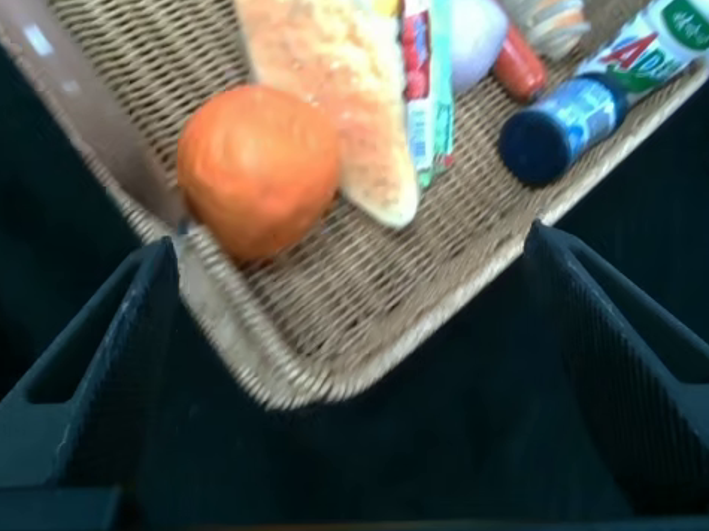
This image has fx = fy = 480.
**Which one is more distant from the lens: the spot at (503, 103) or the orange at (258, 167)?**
spot at (503, 103)

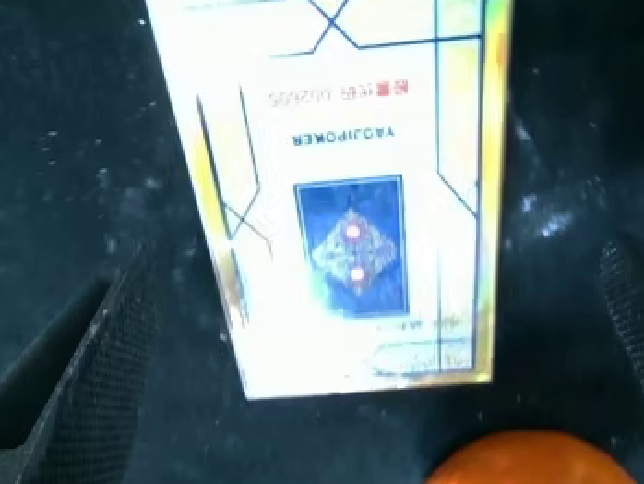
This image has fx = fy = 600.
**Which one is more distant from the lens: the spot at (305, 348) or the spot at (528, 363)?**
spot at (528, 363)

